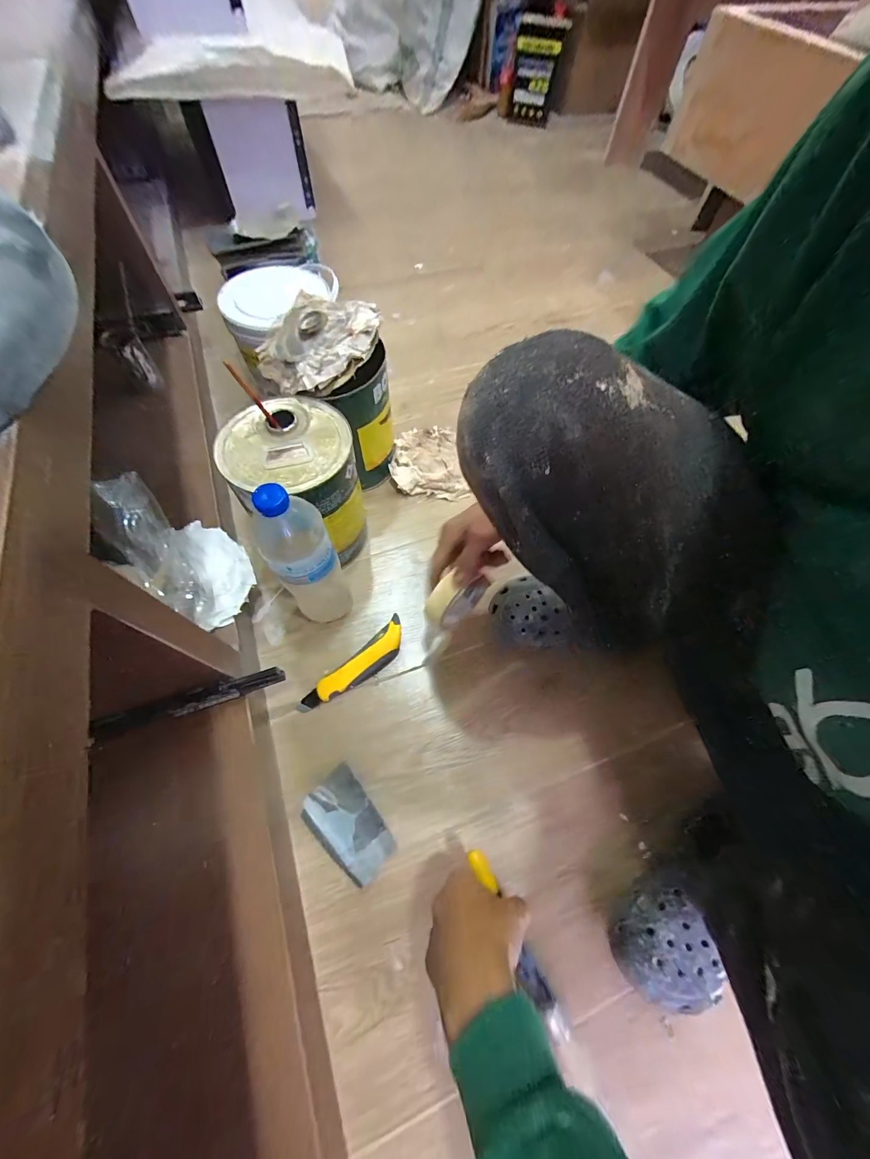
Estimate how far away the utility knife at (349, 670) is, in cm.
53.8
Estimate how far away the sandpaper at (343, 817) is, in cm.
45.7
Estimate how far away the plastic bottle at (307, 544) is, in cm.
47.9
